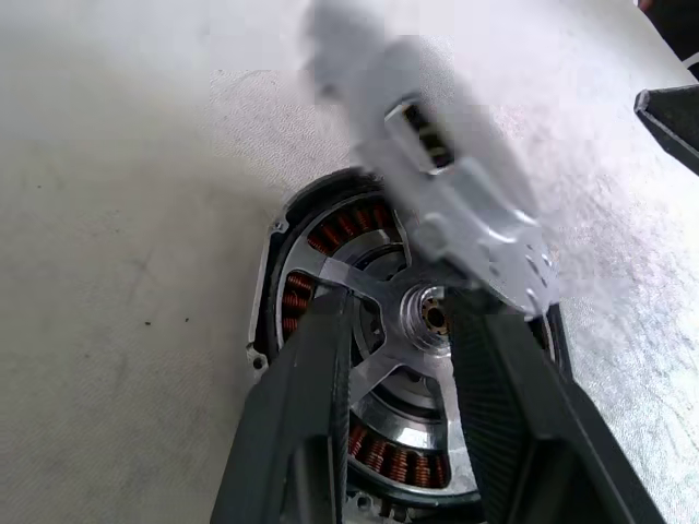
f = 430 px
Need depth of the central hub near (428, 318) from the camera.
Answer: 11.5 cm.
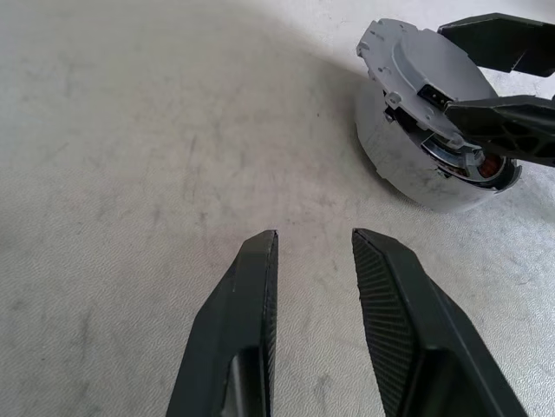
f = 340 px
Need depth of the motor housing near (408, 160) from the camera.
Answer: 15.3 cm.
